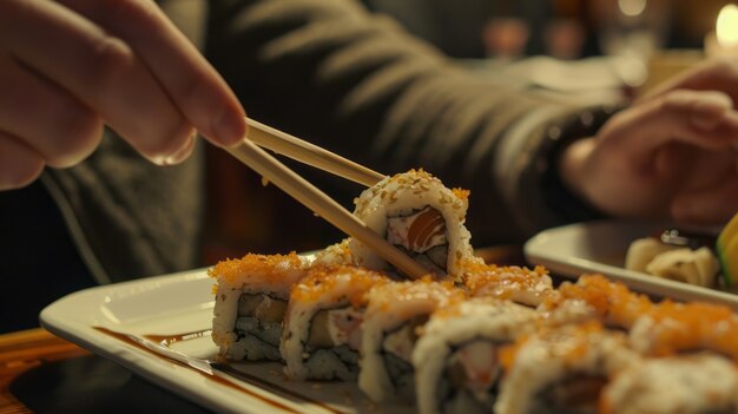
The image puts the wooden chopsticks @ 313,191 at a depth of 0.47 metres.
Edge to edge, the sushi roll @ 416,222 spans 0.03 metres.
